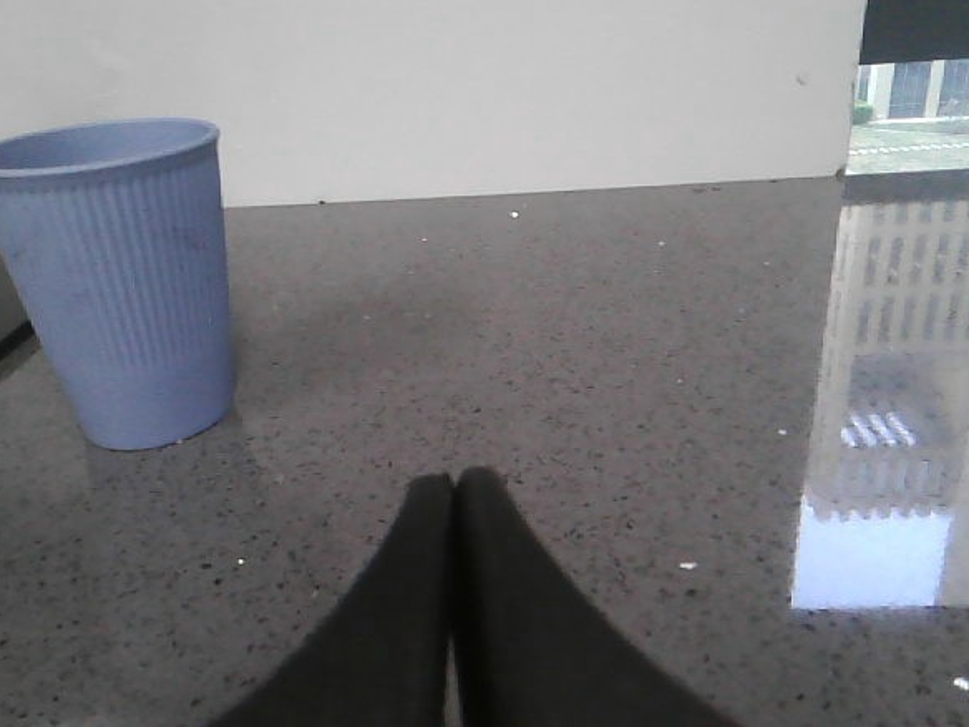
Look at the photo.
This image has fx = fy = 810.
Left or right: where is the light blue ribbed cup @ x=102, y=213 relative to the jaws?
Left
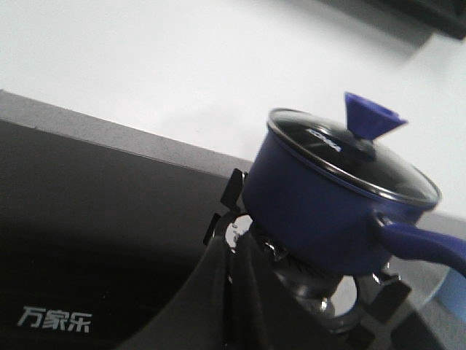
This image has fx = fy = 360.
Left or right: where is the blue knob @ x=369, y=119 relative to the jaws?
Right
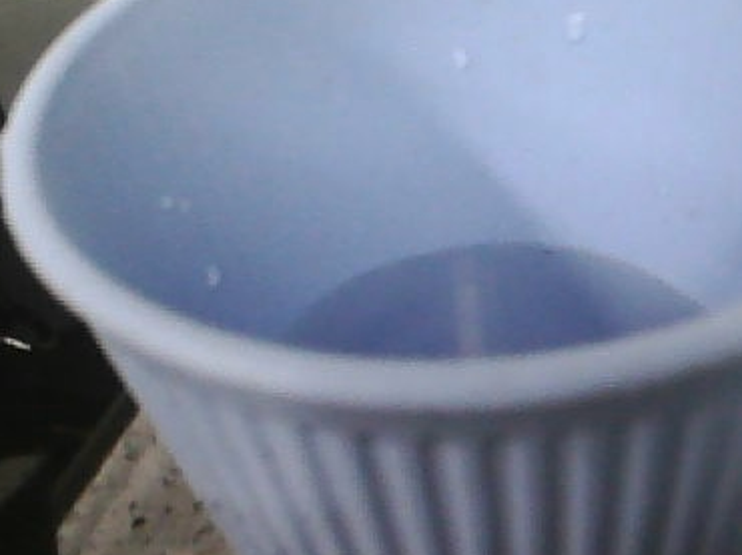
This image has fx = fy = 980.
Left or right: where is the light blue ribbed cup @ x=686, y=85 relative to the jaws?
Right
